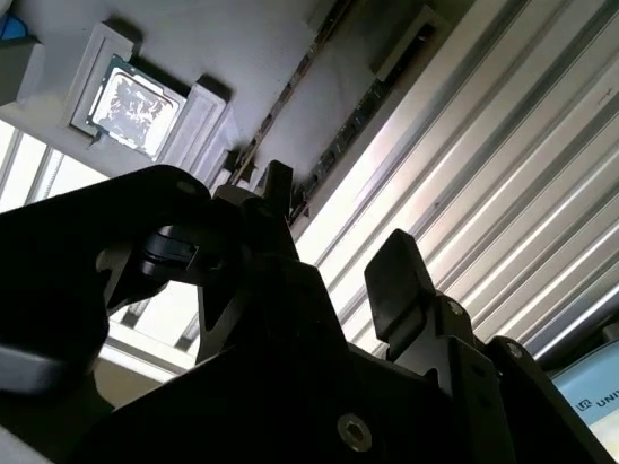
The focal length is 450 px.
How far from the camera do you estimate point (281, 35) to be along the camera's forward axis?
0.209 metres

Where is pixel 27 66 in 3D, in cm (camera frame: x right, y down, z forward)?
(-13.4, -7.9, 21.3)

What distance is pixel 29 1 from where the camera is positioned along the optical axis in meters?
0.201

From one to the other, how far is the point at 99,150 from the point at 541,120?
0.235 meters

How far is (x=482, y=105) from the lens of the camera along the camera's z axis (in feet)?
0.765

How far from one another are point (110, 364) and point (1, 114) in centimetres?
17.9

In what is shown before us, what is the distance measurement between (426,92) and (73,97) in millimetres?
173

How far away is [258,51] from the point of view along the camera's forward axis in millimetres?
212

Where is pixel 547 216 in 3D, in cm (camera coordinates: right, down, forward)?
(14.3, -0.9, 26.5)

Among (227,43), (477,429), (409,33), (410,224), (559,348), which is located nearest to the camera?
(477,429)

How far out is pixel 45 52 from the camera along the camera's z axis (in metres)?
0.211

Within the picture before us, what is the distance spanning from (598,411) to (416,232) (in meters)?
0.178

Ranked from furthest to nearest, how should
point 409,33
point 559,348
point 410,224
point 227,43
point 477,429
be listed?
point 559,348 → point 410,224 → point 227,43 → point 409,33 → point 477,429

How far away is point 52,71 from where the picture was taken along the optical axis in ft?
0.705

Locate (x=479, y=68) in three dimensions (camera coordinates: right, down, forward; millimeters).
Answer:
(86, -83, 224)

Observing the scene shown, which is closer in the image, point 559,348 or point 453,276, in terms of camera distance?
point 453,276

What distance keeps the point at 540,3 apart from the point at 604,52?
4.4 centimetres

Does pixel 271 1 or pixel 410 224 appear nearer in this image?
pixel 271 1

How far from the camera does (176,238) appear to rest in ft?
0.346

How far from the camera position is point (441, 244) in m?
0.273

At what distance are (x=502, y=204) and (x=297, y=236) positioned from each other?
0.122 metres

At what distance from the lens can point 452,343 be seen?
9.9 centimetres

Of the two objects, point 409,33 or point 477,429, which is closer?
point 477,429
